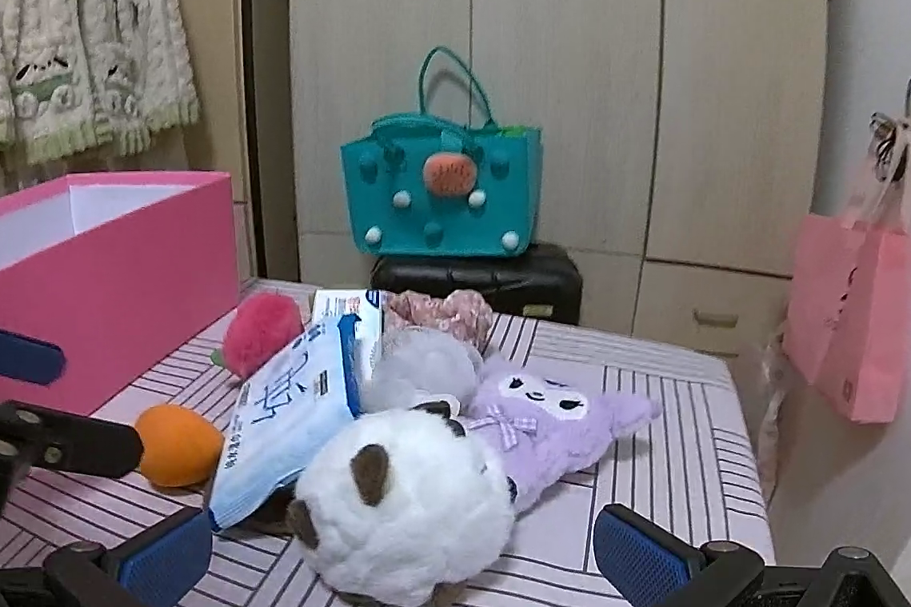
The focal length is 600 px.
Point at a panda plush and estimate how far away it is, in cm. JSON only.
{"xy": [402, 510], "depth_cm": 17.9}
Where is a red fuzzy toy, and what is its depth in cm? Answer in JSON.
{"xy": [265, 326], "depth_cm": 32.8}
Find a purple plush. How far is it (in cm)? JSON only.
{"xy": [549, 431], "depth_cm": 26.2}
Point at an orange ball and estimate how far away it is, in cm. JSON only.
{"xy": [180, 442], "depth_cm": 25.6}
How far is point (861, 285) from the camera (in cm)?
62.2
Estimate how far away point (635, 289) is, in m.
1.08
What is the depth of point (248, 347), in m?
0.32
